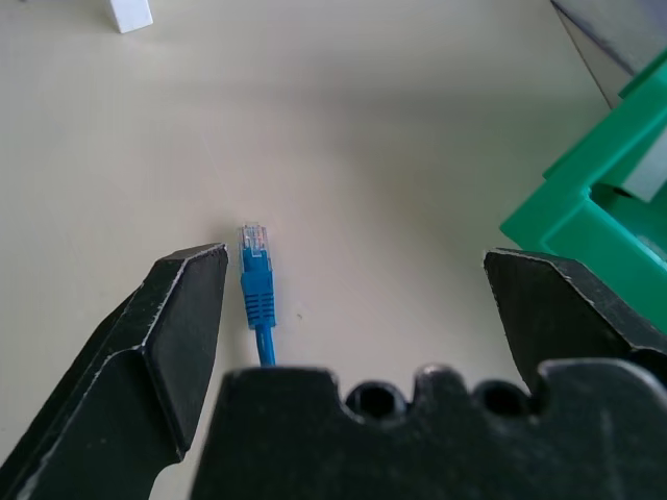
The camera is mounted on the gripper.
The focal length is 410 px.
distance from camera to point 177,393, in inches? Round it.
It's about 3 in away.
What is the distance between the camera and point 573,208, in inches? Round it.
Roughly 6 in from the viewpoint.
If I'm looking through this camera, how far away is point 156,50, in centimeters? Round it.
Around 21 cm.
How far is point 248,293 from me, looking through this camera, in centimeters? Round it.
15 cm or so.
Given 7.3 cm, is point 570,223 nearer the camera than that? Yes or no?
No.
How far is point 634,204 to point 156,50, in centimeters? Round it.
25 cm
